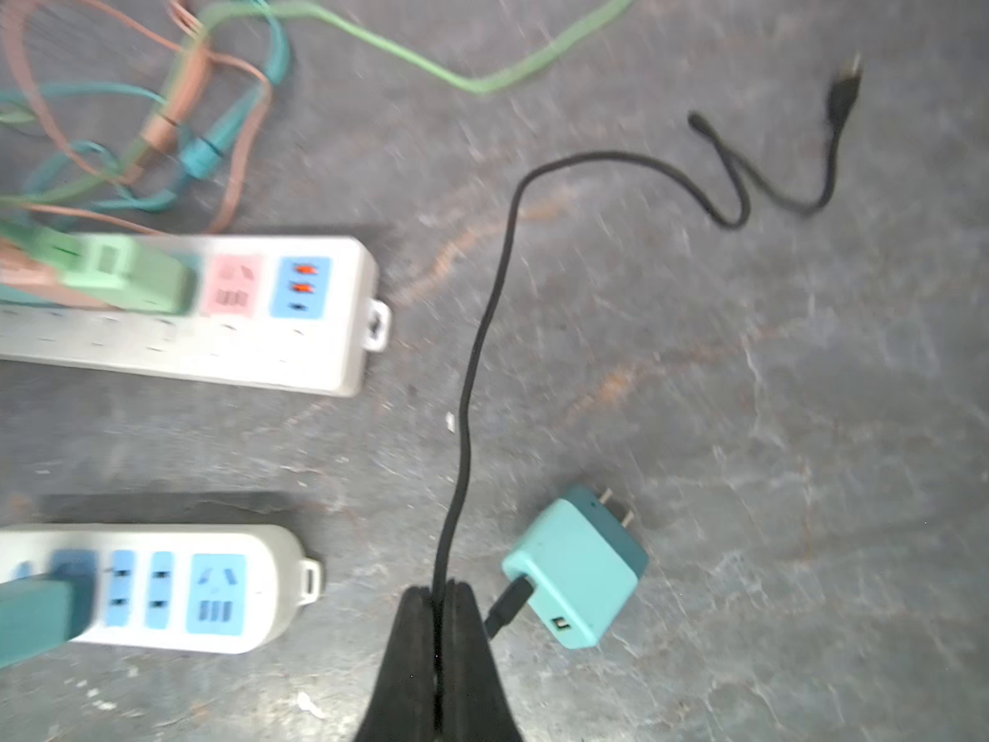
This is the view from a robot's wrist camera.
Were the short power strip near <251, 579> swapped with the loose teal plug near <572, 573>, would the short power strip near <251, 579> move toward the left side of the frame?
No.
If this photo were mirrored side-to-side, on which side of centre would the short power strip near <251, 579> be: right or left?
Right.
